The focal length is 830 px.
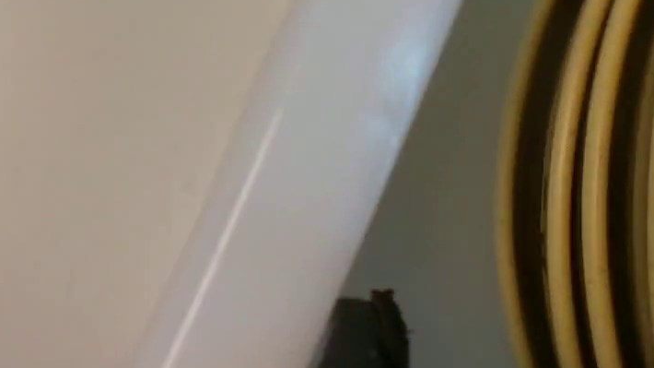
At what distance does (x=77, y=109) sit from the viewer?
0.824ft

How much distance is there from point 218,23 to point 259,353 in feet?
0.522

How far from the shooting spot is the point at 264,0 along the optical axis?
0.870 ft

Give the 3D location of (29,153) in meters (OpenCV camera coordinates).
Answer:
(-0.090, -0.009, 0.248)

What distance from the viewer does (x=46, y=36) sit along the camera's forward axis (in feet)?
0.817

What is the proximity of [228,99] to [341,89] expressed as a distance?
14.0cm

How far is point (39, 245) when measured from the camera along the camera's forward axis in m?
0.249

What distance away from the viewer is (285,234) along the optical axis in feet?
0.409

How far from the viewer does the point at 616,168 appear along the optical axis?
0.455 ft

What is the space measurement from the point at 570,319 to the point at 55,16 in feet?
0.589

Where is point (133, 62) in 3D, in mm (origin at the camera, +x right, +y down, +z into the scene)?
(-60, -38, 255)

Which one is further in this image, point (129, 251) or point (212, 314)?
point (129, 251)

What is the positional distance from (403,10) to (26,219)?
0.161 metres

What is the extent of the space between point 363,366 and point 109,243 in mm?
167

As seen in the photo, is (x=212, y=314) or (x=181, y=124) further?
(x=181, y=124)

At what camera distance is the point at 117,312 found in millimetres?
254

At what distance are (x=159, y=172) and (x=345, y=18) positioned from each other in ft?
0.467

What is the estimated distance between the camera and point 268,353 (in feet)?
0.408

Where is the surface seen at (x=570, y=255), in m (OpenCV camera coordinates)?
(0.041, 0.012, 0.143)

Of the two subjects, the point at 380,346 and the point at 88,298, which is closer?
the point at 380,346

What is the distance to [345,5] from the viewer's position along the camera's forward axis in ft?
0.419
